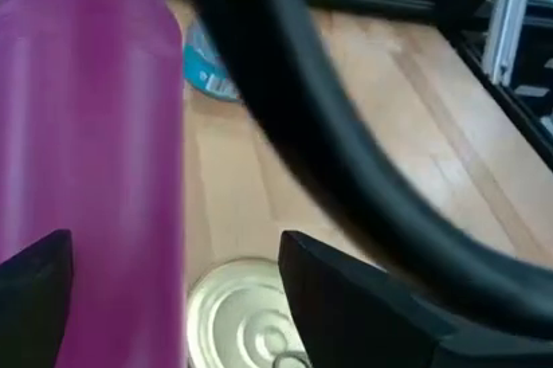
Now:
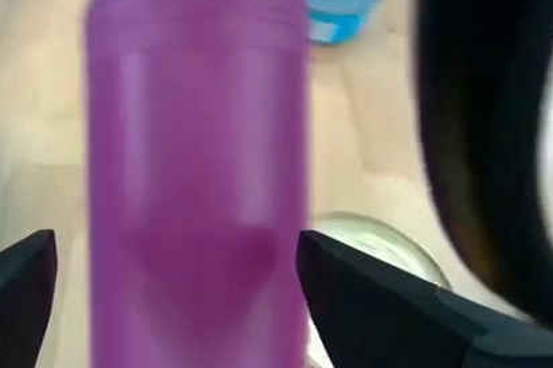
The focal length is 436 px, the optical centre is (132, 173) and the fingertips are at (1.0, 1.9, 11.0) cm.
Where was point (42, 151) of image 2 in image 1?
out of view
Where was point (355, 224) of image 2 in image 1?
[262, 266]
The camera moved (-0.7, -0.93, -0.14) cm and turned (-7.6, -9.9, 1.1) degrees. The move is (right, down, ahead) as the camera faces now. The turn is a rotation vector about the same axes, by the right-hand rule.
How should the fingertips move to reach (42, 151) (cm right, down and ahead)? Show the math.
In image 1: out of view, so can't triangulate
Estimated depth ~ 30.1 cm
Right of the camera = (x - centre x) * depth / focal length = (42 - 132) * 30.1 / 436 = -6.2 cm
Down from the camera = (y - centre y) * depth / focal length = (151 - 173) * 30.1 / 436 = -1.5 cm
Offset = (right, down, depth) - fingertips = (-6.2, -1.5, 30.1) - (1.0, 1.9, 11.0) = (-7.2, -3.4, 19.1) cm
Is that point where the fingertips would close? no
